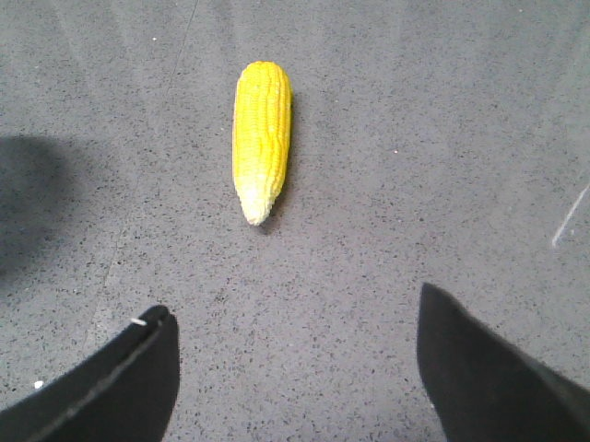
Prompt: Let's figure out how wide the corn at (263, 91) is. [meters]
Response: Maybe 0.045 m.

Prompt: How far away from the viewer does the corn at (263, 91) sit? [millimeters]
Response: 397 mm.

